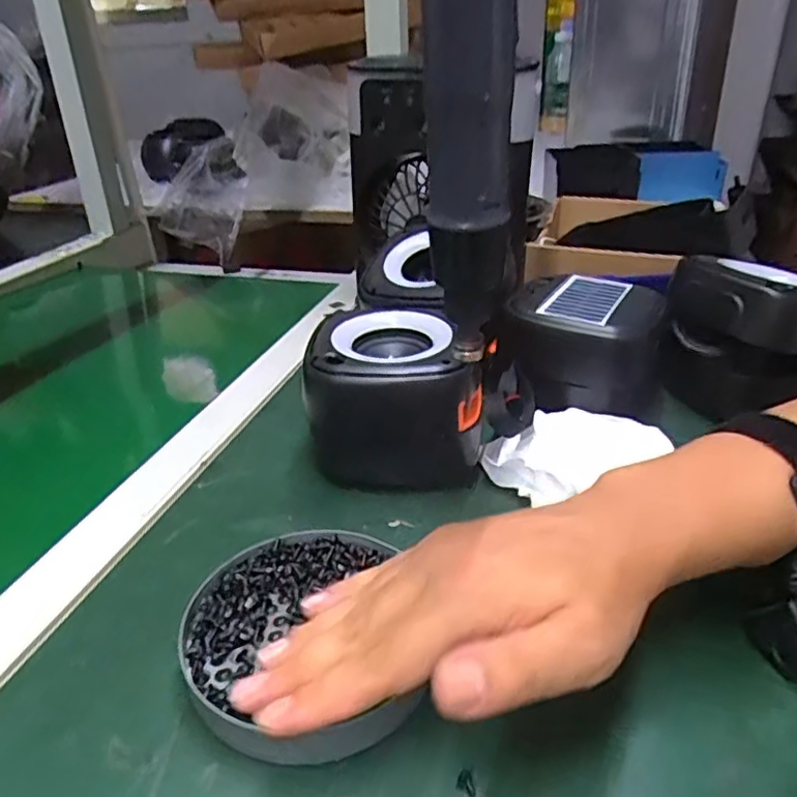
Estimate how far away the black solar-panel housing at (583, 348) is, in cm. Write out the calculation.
Endpoints: (502, 339), (660, 339)
Physical size ≈ 11.5 cm
Size in pixels = 660 − 502 = 158 px
Focal length ≈ 660 px
Depth = focal length × physical size / size in pixels = 660 × 11.5 / 158 = 48.0 cm
